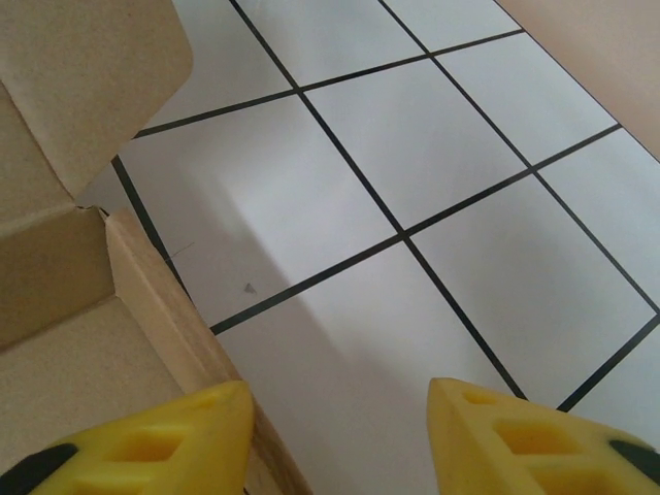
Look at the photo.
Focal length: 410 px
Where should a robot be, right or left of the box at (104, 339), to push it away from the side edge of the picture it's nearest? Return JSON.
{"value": "left"}
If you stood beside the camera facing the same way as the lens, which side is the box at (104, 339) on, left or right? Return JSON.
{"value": "left"}
